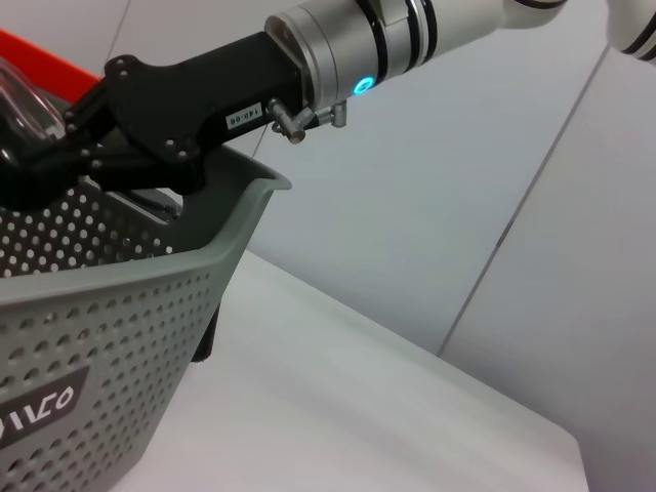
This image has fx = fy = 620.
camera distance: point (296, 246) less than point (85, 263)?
No
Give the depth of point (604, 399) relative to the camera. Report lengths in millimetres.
859 mm
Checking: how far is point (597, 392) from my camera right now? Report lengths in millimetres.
861 mm
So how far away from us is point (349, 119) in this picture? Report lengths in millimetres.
924 mm
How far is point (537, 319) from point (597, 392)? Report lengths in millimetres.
124 mm
